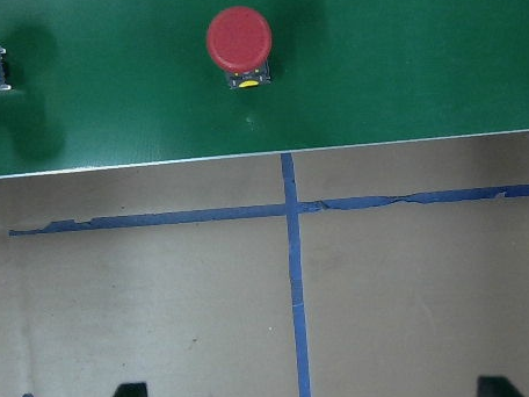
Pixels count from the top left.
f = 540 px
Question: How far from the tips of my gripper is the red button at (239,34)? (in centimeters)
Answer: 22.4

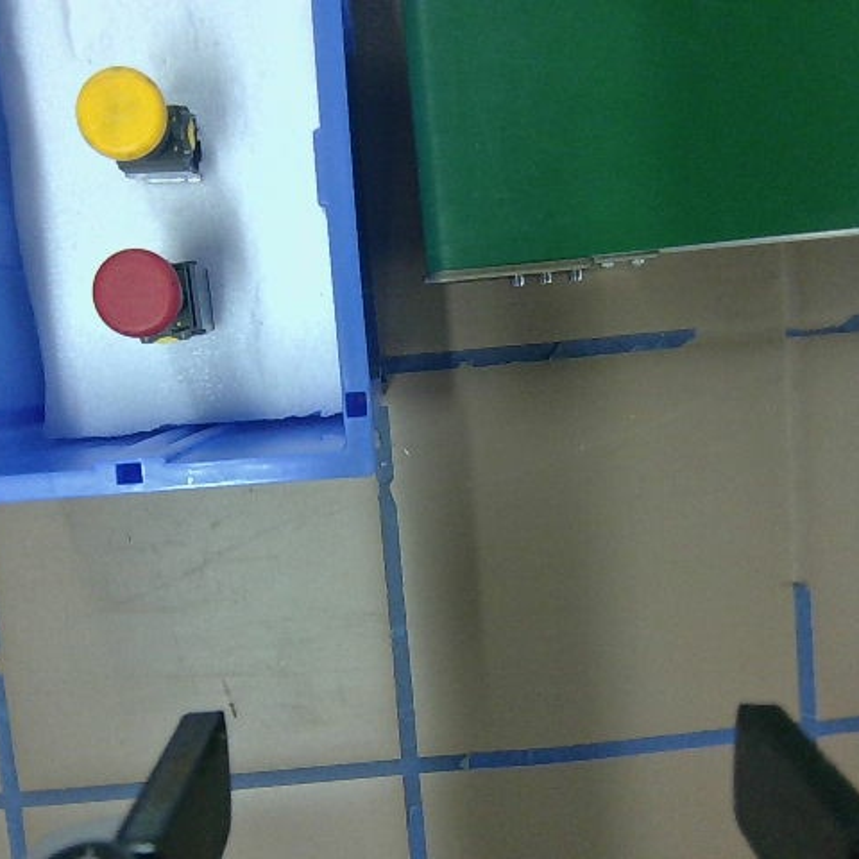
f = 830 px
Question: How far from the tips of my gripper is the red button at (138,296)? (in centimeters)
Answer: 26.8

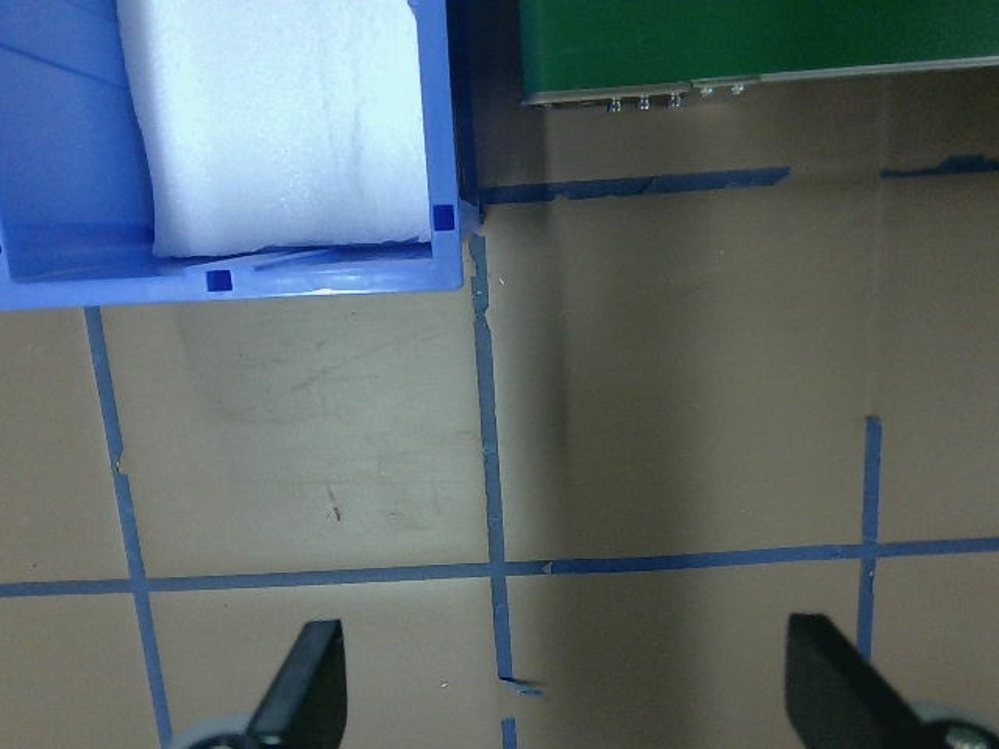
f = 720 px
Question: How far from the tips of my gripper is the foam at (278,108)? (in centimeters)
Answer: 33.4

